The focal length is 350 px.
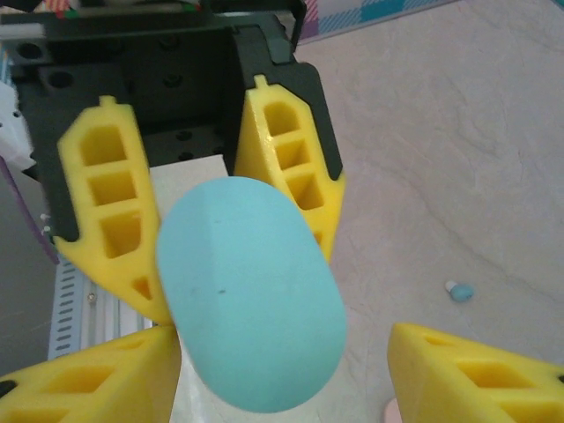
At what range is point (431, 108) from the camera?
0.500 meters

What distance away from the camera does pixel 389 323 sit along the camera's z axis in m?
0.368

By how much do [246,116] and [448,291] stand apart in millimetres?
347

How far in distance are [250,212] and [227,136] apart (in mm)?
60

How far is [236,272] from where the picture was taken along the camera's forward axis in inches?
3.28

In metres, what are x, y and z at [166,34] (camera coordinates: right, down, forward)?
(-0.033, -0.053, 0.102)

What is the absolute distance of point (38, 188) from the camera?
536 mm

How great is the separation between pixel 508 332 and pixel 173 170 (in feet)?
1.516

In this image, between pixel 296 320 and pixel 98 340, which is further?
pixel 98 340

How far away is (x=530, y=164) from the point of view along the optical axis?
0.434m

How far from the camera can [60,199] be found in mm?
85

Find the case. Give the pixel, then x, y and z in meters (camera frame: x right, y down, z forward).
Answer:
(251,296), at (-0.006, 0.020, 0.081)

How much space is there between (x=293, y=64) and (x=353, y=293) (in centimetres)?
32.2

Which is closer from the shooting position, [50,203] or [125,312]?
[50,203]

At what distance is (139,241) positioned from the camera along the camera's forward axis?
0.097 metres

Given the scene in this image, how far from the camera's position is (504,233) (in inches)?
15.59

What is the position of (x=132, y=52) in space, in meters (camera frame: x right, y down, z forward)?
(-0.044, -0.048, 0.103)

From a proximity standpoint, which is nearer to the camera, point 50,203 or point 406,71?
point 50,203
